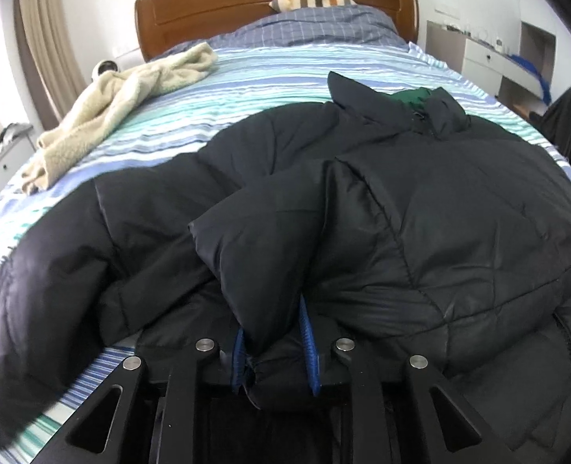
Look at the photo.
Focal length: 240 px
The estimated depth of the spot at pixel (394, 118) from the camera is 24 cm.
The depth at the spot at pixel (195, 318) is 11 cm.
The depth at the spot at pixel (215, 93) is 41 cm.
The spot at pixel (303, 73) sits 50 cm from the camera.
The real-world distance between the spot at pixel (303, 73) and the spot at pixel (195, 318) is approximately 58 cm.
